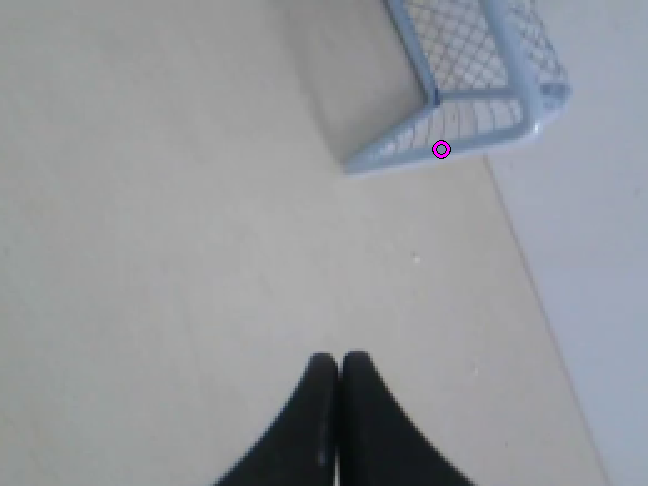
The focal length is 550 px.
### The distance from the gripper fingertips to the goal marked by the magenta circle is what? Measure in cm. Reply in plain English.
The gap is 14.3 centimetres.

